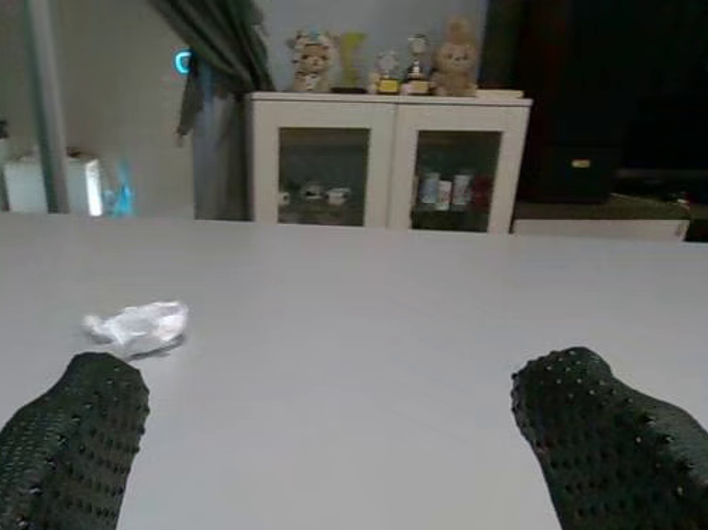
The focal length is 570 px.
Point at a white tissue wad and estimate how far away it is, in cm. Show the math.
Pixel: (143, 330)
Opposite edges: (97, 339), (186, 320)
Apparent size = √((186 − 97)² + (339 − 320)²) = 91 px
Real size ≈ 5.9 cm
Distance = focal length × real size ÷ apparent size = 570 × 5.9 ÷ 91 = 37.0 cm
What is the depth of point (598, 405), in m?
0.082
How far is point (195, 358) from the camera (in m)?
0.365
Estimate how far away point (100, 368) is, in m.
0.087
